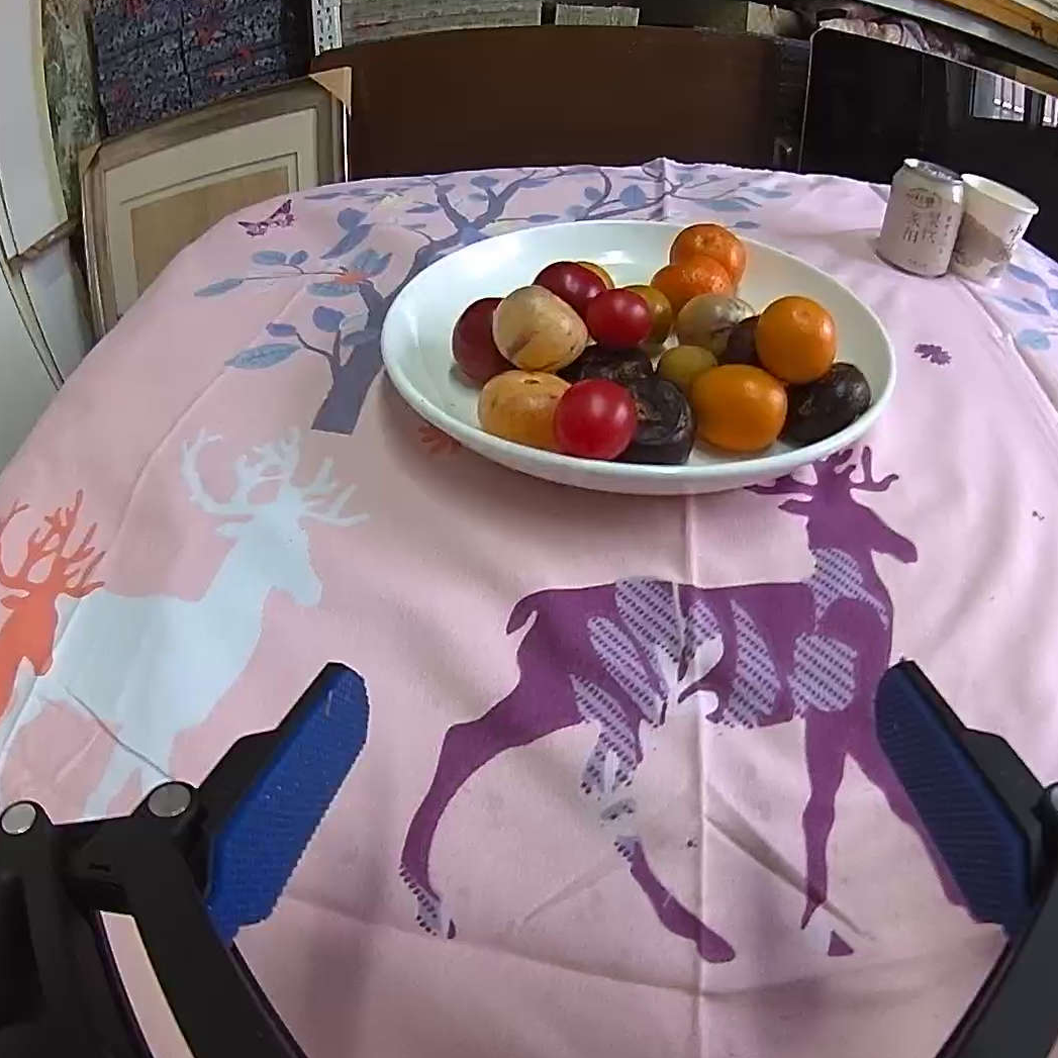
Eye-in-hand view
What sign is the paper cup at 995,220's horizontal offset from centre if leftward counts as positive, negative or positive?
A) positive B) negative
-> B
Always grabbing the rightmost remaining item in view, which of the orange at 793,330 or the paper cup gets picked second?
A) the orange B) the paper cup
-> A
If a scanner bar swept this photo starting at its right side, which would it pass over sooner, the red tomato at 597,417 or the orange at 793,330?
A) the red tomato B) the orange
-> B
